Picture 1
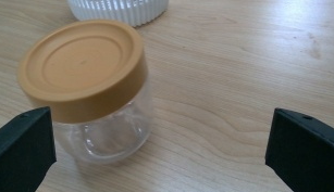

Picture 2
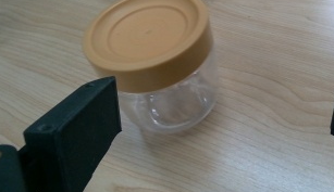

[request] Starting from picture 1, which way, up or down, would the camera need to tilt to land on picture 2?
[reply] down
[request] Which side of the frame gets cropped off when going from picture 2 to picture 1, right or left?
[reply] left
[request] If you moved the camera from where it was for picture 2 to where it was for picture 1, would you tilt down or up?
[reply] up
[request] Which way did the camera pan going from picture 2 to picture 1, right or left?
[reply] right
